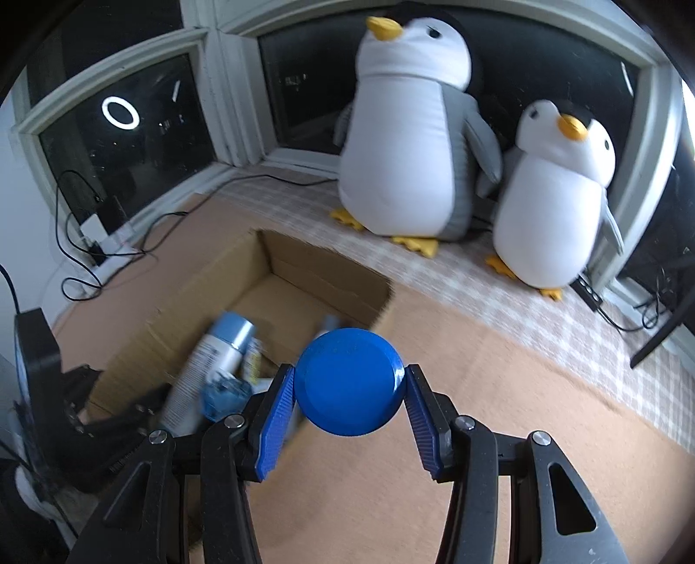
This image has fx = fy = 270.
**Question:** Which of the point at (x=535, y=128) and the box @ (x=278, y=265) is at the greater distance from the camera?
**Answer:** box @ (x=278, y=265)

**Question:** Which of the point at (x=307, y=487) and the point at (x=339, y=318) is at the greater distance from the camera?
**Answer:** point at (x=339, y=318)

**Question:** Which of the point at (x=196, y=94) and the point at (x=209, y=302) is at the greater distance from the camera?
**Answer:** point at (x=196, y=94)

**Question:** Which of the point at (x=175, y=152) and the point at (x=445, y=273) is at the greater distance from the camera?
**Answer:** point at (x=175, y=152)

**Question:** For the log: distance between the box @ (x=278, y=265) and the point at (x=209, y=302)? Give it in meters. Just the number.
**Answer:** 0.084

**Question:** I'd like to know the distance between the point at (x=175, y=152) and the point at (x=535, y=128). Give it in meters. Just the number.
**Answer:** 0.639

